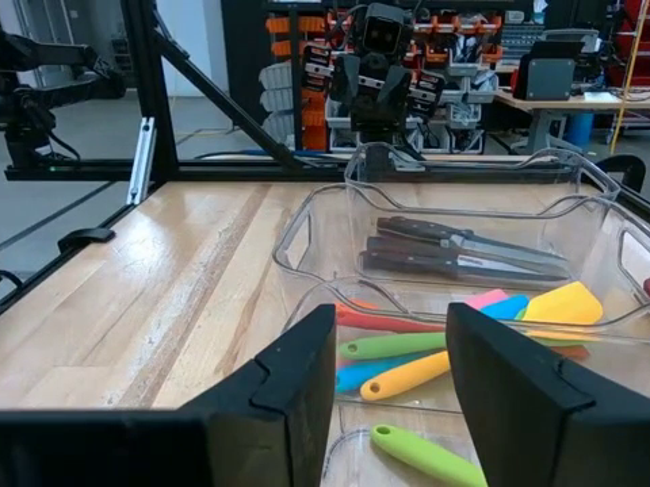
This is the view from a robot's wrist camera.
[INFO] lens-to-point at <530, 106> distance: 2.170m
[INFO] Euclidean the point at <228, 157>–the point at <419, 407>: 0.654m
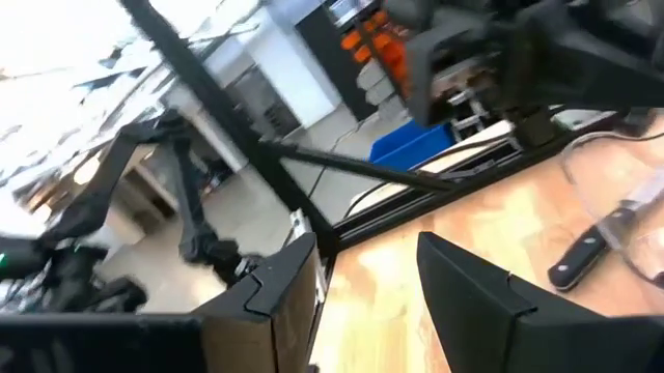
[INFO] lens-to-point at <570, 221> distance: 0.337m
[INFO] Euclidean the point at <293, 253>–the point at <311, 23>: 4.594m
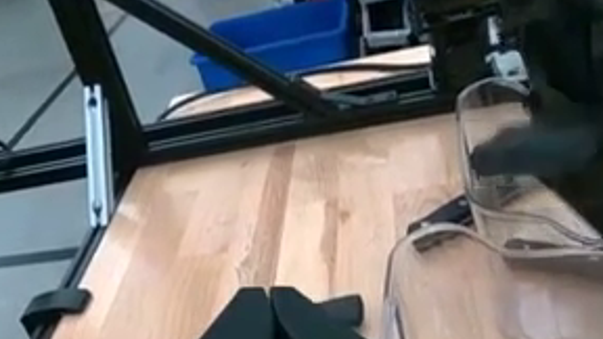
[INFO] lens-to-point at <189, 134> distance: 0.768m
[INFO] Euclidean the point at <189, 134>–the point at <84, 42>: 0.159m
